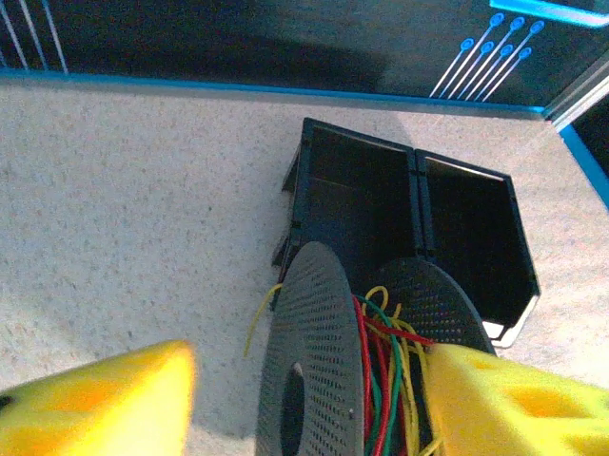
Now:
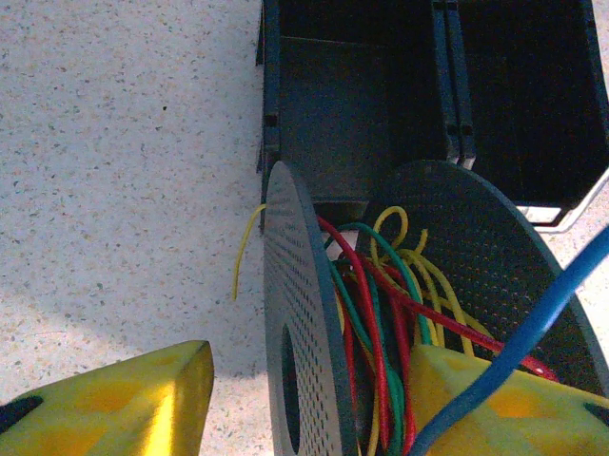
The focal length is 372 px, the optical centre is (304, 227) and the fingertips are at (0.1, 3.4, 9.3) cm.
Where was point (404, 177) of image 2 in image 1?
[386, 270]
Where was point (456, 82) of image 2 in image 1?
[423, 220]
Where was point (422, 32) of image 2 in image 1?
[402, 187]
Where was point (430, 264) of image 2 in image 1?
[404, 323]
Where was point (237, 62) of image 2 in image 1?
[268, 186]
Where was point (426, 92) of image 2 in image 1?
[403, 224]
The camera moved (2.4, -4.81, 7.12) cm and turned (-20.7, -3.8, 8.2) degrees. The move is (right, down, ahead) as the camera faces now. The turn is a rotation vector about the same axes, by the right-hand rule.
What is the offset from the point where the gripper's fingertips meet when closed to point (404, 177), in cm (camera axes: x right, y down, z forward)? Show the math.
Same point in image 1: (386, 270)
Lens distortion: small
With the camera's turn undone = (386, 270) rotated by (20.7, 3.8, -8.2) degrees = (411, 119)
Parallax in y = 119 - 177 = -58 px
Pixels from centre = 119 - 227 = -108 px
Depth = (focal length · move down - pixels from centre · move ahead) / parallax = (372 · (-4.81) - (-108) · 7.12) / (-58) = (-1789.32 - (-768.96)) / (-58) = -1020.36 / (-58) = 17.6 cm
Right of the camera = (x - centre x) · depth / focal length = (404 - 304) · 17.6 / 372 = 4.7 cm
Down from the camera = (y - centre y) · depth / focal length = (177 - 227) · 17.6 / 372 = -2.4 cm
Offset = (right, down, depth) - fingertips = (4.7, -2.4, 17.6) - (0.1, 3.4, 9.3) = (4.6, -5.8, 8.3) cm
Between the fingers? no
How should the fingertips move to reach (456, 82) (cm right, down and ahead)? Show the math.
Same point in image 1: (423, 220)
Lens distortion: small, but the point shifts too little to triangulate reliably
Estimated depth ≈ 23.6 cm
Right of the camera = (x - centre x) · depth / focal length = (456 - 304) · 23.6 / 372 = 9.6 cm
Down from the camera = (y - centre y) · depth / focal length = (82 - 227) · 23.6 / 372 = -9.2 cm
Offset = (right, down, depth) - fingertips = (9.6, -9.2, 23.6) - (0.1, 3.4, 9.3) = (9.5, -12.6, 14.3) cm
Between the fingers? no
